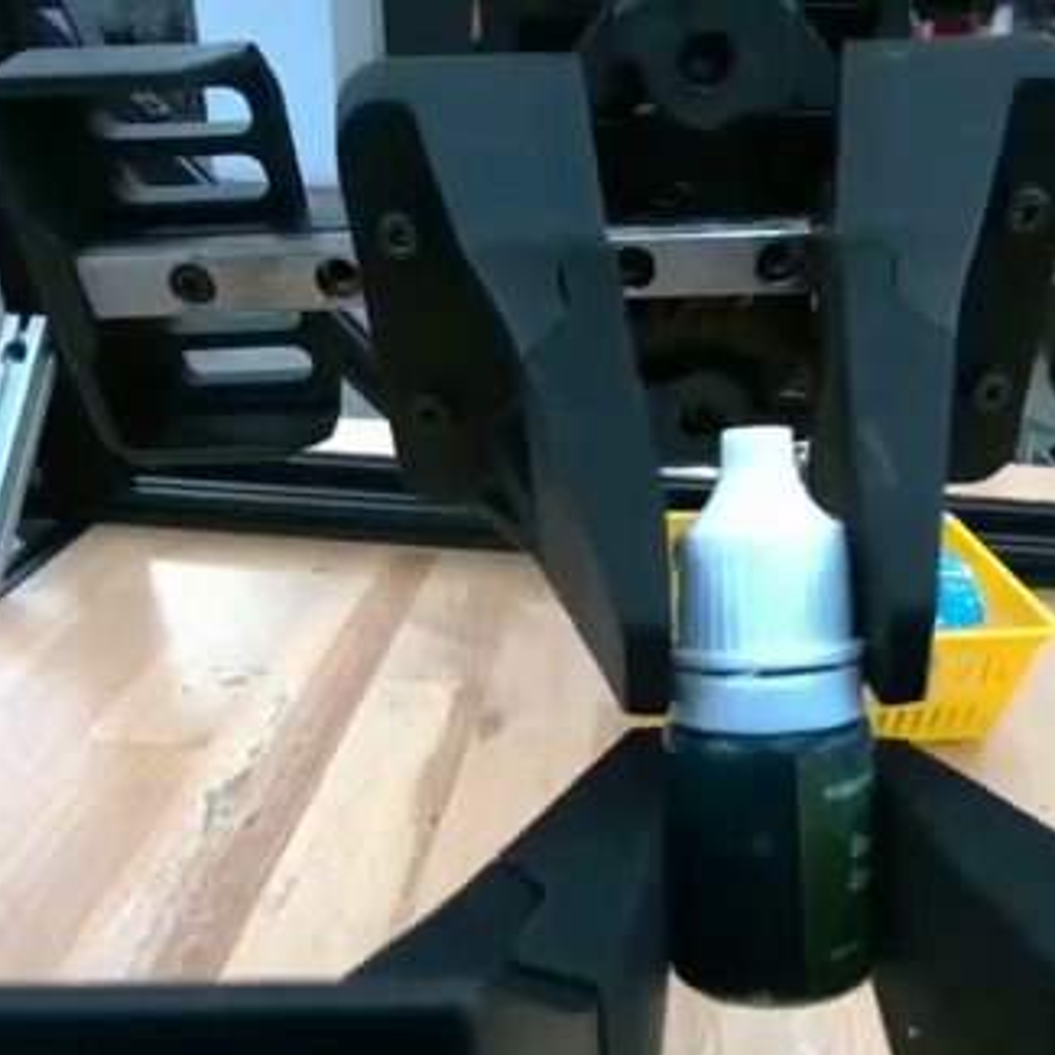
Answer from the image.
Q1. If a crop mistakenly cut the small dark bottle at pixel (767, 839) out of the photo, which half was kept, left or right?
A1. left

Q2. Turning the picture 90 degrees clockwise into portrait, which half would hold the white cap at pixel (767, 647), the bottom or top?
A2. bottom

Q3. Nudging the white cap at pixel (767, 647) so it sits further from the image's vertical centre line means moving it which way, right or left?
A3. right

